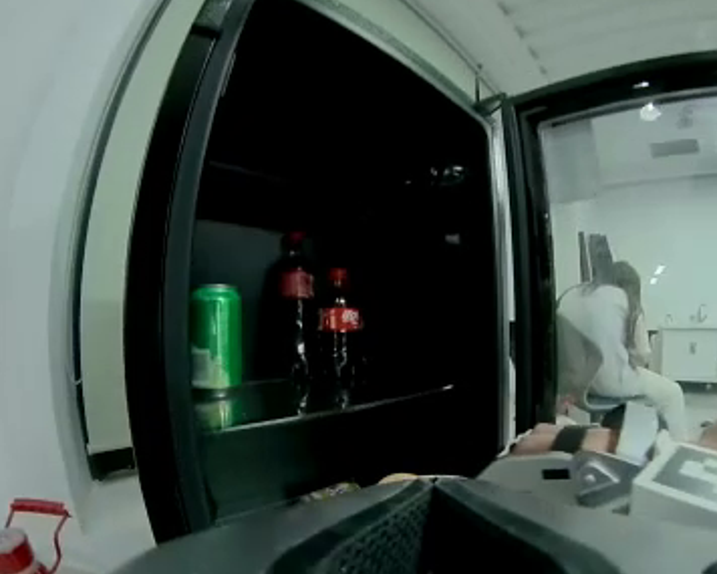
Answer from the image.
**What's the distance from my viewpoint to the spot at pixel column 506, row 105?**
I'd say 368 mm.

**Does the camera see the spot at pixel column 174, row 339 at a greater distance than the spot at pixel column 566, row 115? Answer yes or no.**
no

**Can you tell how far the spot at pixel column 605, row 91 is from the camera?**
276 mm or so.

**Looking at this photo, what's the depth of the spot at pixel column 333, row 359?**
That's 455 mm.

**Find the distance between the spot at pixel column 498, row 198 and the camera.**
That's 380 mm.

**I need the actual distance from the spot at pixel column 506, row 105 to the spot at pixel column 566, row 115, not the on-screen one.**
Around 85 mm.

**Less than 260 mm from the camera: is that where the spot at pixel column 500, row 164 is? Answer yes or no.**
no

